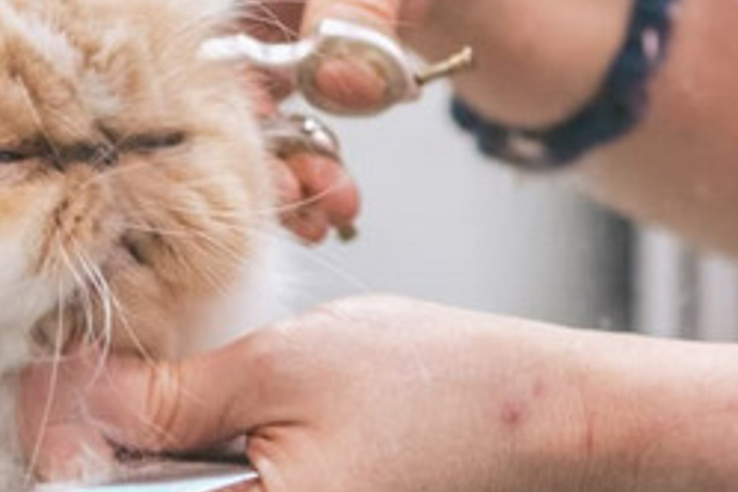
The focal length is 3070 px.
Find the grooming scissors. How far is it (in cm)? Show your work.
Pixel: (345, 51)
Edges: (203, 51), (472, 63)
Size in pixels = √((472 − 203)² + (63 − 51)²) = 269 px
Physical size ≈ 6.1 cm
Distance = focal length × physical size ÷ size in pixels = 3070 × 6.1 ÷ 269 = 69.6 cm
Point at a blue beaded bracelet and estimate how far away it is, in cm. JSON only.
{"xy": [629, 57], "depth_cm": 84.0}
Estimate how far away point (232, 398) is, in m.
0.649
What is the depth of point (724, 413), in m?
0.661
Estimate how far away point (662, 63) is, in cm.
84.4
